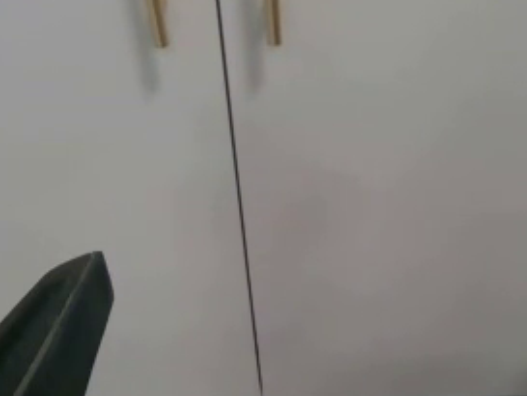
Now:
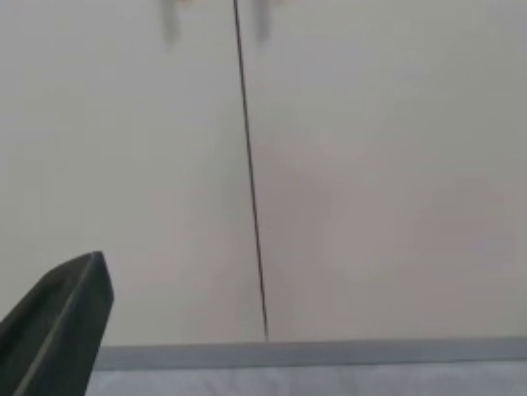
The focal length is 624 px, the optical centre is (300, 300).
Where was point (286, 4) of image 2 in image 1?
[281, 51]
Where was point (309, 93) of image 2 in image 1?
[309, 146]
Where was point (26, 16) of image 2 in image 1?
out of view
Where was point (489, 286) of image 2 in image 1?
[507, 346]
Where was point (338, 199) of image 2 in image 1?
[341, 258]
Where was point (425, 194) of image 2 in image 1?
[439, 252]
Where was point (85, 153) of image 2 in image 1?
[56, 210]
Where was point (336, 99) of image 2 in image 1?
[340, 152]
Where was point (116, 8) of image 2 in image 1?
[85, 54]
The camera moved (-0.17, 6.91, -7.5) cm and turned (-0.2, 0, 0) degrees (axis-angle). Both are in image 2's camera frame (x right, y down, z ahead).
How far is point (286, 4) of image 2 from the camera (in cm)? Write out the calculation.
Match in image 1: (281, 51)
Lens distortion: small
Corrected for the turn = (281, 51) rotated by (0.2, 0, 0) degrees = (281, 48)
Shift in y = 48 − 4 = 44 px
Pixels from centre = 48 − 300 = -252 px
Depth = (focal length × move down − pixels from centre × move ahead) / shift = (624 × 6.91 − (-252) × (-7.5)) / 44 = (4311.84 − 1890) / 44 = 2421.84 / 44 = 55.0 cm
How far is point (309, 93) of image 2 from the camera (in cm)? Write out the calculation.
Match in image 1: (309, 146)
Lens distortion: small
Corrected for the turn = (309, 146) rotated by (0.2, 0, 0) degrees = (309, 144)
Shift in y = 144 − 93 = 51 px
Pixels from centre = 144 − 300 = -156 px
Depth = (focal length × move down − pixels from centre × move ahead) / shift = (624 × 6.91 − (-156) × (-7.5)) / 51 = (4311.84 − 1170) / 51 = 3141.84 / 51 = 61.6 cm
